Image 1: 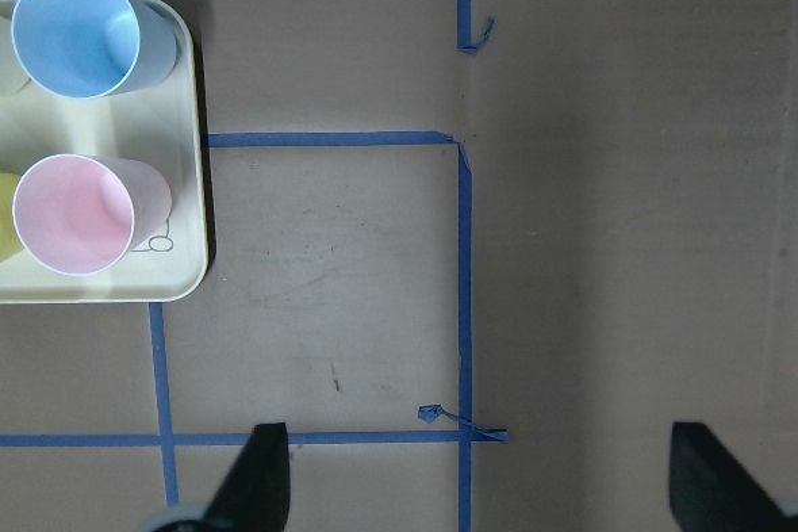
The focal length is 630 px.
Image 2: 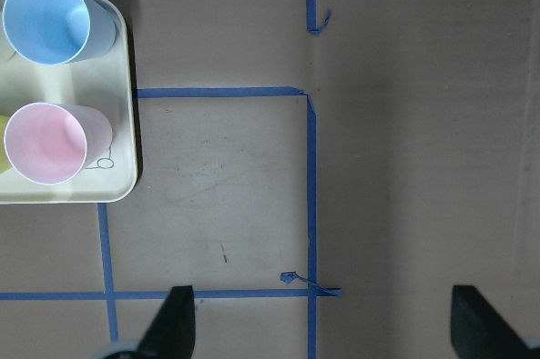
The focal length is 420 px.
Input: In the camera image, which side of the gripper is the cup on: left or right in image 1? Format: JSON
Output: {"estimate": "left"}
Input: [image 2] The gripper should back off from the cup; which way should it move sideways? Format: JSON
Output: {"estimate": "right"}
